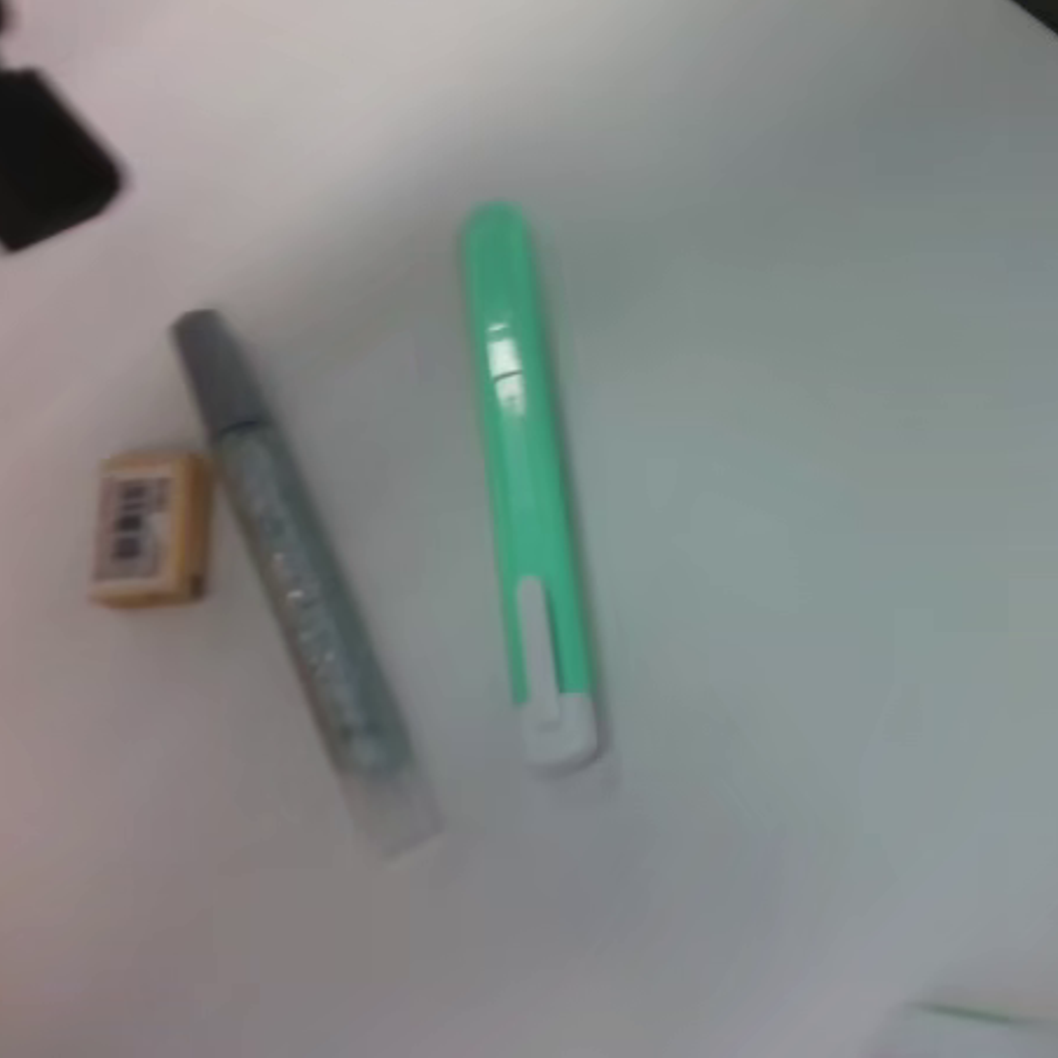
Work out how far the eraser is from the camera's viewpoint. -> about 0.310 meters
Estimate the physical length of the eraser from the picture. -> about 0.034 meters
